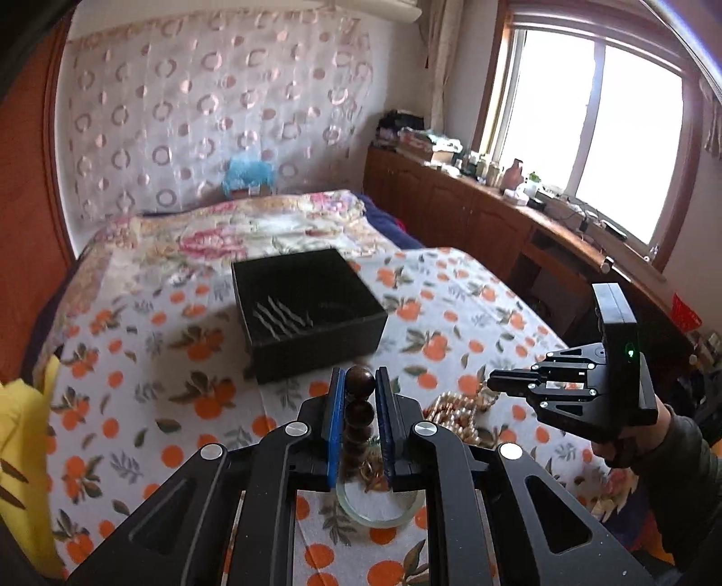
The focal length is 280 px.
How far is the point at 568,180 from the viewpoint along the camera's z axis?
122.9 cm

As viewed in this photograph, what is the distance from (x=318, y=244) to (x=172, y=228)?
2.247 ft

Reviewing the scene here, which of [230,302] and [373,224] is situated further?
[373,224]

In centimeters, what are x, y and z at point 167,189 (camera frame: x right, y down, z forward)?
(-134.7, -82.0, 146.8)

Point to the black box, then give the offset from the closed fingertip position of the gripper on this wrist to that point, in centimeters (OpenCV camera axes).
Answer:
[312, 311], offset (-5.4, -2.9, 17.7)

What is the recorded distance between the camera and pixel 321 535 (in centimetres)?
14.7

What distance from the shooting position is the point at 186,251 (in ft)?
2.898

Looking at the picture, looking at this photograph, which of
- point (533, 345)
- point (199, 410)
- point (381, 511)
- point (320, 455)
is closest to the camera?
point (320, 455)

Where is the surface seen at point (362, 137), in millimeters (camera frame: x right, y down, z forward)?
(17, -1377, 1963)

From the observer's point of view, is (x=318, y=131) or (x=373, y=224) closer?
(x=373, y=224)

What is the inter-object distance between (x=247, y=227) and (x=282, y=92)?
121.8 centimetres

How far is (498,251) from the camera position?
132.2 centimetres

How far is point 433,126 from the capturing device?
1.764 m

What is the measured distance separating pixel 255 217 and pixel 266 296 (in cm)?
101.4

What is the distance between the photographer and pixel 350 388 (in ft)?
0.392

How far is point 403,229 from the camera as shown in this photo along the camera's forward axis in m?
1.316

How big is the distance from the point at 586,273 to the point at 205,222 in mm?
1782

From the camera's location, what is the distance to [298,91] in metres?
1.491
